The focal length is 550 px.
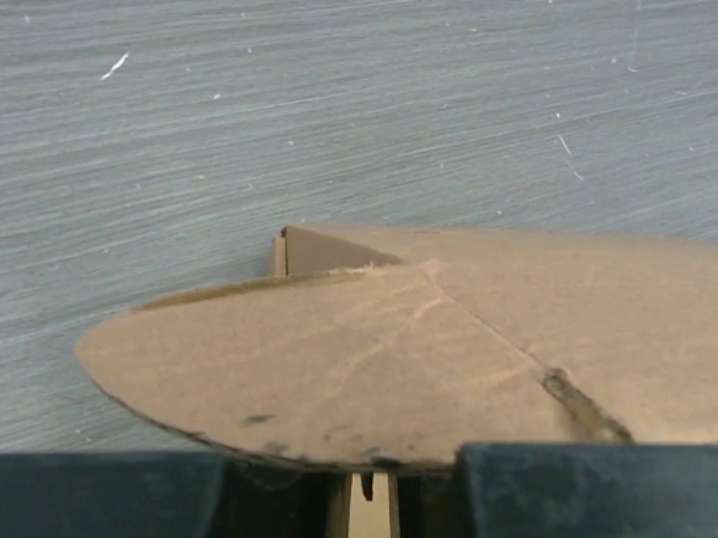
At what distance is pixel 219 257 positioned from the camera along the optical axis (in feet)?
1.048

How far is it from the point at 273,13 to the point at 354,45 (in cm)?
5.9

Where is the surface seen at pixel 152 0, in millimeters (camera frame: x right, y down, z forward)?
(-132, -171, 360)

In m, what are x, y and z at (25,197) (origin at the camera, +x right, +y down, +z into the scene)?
(-0.181, -0.039, 0.304)

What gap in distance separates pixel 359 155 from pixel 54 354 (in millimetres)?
213

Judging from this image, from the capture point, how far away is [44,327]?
28.6 centimetres

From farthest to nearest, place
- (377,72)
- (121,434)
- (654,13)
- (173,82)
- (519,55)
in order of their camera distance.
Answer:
(654,13)
(519,55)
(377,72)
(173,82)
(121,434)

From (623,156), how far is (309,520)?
425 mm

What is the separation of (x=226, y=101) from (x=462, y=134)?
0.161 metres

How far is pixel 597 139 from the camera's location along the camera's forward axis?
0.421 m

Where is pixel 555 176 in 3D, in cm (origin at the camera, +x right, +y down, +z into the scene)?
(14.4, -6.7, 40.0)

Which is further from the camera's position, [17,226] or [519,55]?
[519,55]

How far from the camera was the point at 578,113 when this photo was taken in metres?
0.424

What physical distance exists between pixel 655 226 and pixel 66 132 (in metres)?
0.404

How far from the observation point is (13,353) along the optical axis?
27.9cm

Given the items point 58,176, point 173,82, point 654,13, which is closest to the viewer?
point 58,176

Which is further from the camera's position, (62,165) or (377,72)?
(377,72)

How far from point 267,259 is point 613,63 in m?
0.333

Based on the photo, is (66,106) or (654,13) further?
(654,13)

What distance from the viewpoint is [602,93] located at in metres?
0.437

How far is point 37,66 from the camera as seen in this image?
32.8 cm

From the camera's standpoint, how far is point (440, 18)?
1.369 ft

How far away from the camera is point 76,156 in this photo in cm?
31.7
